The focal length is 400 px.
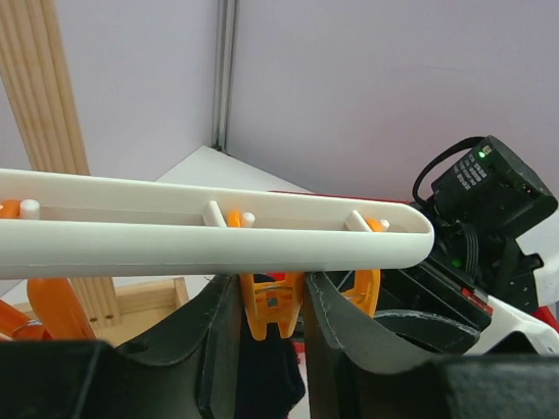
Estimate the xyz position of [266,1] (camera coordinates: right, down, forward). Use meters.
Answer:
(-0.025, -0.382, 0.741)

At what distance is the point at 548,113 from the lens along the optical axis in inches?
25.19

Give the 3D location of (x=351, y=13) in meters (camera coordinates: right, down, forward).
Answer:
(0.121, -0.332, 0.689)

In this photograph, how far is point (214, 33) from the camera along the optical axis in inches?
31.20

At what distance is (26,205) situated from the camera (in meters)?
0.089

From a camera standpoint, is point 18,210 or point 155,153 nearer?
point 18,210

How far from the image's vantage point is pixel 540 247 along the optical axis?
311 mm

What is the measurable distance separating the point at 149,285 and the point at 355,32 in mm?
540

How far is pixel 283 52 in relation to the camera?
0.781m

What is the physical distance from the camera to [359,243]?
12.4 centimetres

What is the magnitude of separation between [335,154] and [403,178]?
0.482 ft

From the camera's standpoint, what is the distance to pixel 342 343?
7.7cm

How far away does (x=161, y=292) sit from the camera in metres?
0.554

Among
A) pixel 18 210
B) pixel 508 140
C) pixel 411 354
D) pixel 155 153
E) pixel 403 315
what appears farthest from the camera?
pixel 155 153

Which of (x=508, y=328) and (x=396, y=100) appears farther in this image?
(x=396, y=100)

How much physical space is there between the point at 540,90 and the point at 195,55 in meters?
0.590

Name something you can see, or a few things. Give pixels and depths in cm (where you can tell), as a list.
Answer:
- white hanger (182, 232)
- dark navy sock (269, 385)
- orange clip (269, 309): 14.0 cm

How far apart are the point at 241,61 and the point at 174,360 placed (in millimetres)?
839
